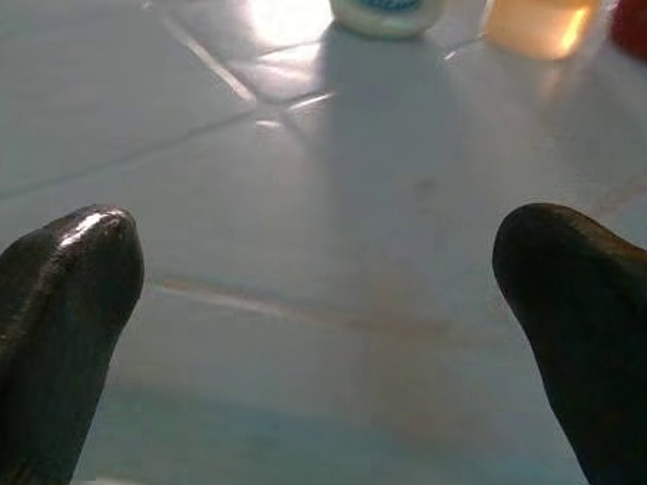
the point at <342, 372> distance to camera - 13.8 centimetres
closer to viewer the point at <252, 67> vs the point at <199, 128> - the point at <199, 128>
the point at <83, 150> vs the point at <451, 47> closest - the point at <83, 150>
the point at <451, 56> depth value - 28.8 centimetres
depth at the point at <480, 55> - 29.5 centimetres
